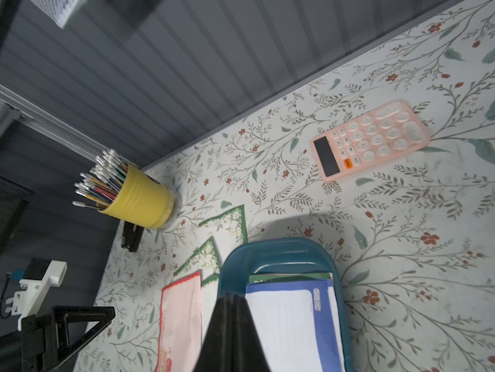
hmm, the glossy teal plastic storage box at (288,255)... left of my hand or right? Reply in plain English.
Relative to the end effector, the glossy teal plastic storage box at (288,255) falls on the right.
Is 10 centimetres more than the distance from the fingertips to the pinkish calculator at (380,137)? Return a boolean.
false
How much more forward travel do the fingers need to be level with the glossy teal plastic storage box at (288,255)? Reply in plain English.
The remaining forward travel before the fingers are even with the glossy teal plastic storage box at (288,255) is 168 millimetres.
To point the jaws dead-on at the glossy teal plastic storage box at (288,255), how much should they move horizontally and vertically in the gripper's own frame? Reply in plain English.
Aligning the claw with the glossy teal plastic storage box at (288,255) in the gripper frame takes 76 millimetres to the right and 127 millimetres down.
